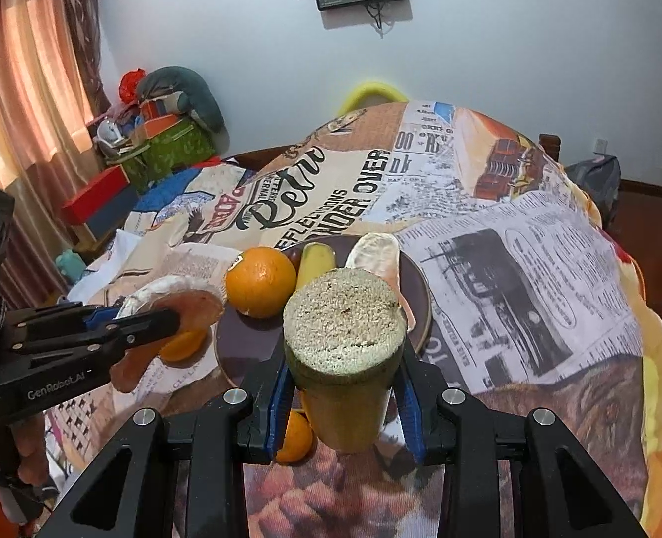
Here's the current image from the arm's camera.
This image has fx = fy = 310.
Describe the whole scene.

A black gripper holds a tall container with a pale, speckled top in front of a table spread with a newspaper-print cloth. Behind it is a dark plate of fruit, and at the left another gripper holds a pale and pinkish-brown object. Farther back are a pile of colorful items by the curtains, a yellow curved object and a plain pale wall.

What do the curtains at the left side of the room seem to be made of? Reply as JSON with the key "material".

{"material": "fabric"}

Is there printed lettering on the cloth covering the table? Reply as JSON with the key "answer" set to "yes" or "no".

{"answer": "yes"}

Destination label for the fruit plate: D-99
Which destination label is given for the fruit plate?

The fruit plate's destination label is D-99.

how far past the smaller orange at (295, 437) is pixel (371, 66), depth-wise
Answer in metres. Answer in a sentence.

With the smaller orange at (295, 437) set to zero depth, pixel (371, 66) sits at 1.053 m.

